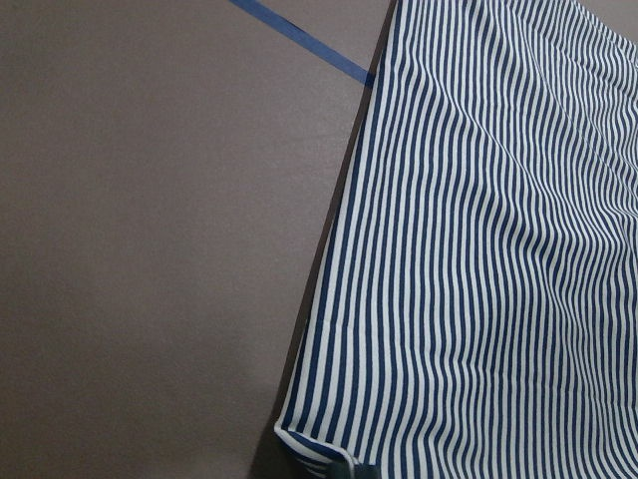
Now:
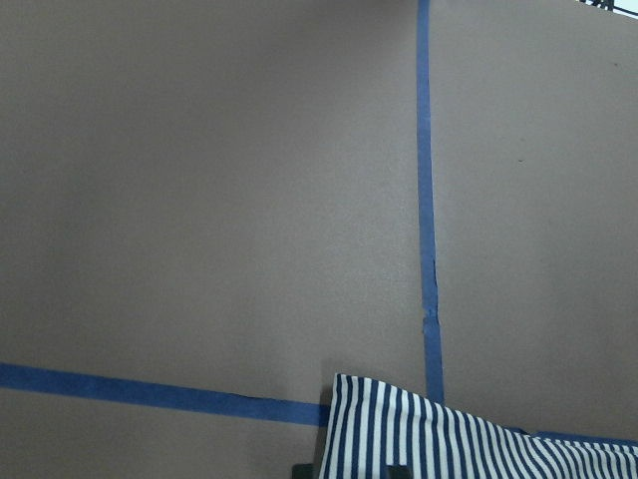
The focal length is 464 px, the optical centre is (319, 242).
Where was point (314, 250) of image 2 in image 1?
out of view
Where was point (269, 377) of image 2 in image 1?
[313, 20]
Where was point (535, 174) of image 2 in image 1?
out of view
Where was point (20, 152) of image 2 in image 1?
out of view
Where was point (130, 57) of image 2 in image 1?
out of view
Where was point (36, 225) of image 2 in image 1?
out of view
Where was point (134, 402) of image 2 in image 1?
out of view
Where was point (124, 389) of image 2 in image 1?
out of view
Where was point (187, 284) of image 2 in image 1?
out of view
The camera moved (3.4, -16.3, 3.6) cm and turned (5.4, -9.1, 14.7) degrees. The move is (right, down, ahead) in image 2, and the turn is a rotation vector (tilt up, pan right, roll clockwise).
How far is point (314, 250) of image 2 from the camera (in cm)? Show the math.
Same point in image 1: out of view, so can't triangulate
Depth ≈ 26.3 cm
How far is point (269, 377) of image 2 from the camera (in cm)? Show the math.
Same point in image 1: (313, 20)
Lens distortion: small
Corrected for the turn = (313, 20) rotated by (-5.4, 9.1, -14.7) degrees = (336, 70)
Disparity in y = 70 - 377 = -307 px
Pixels from centre = 70 - 242 = -172 px
Depth = (focal length × move down - pixels from centre × move ahead) / disparity = (464 × (-16.3) - (-172) × 3.6) / (-307) = (-7563.2 - (-619.2)) / (-307) = -6944 / (-307) = 22.6 cm
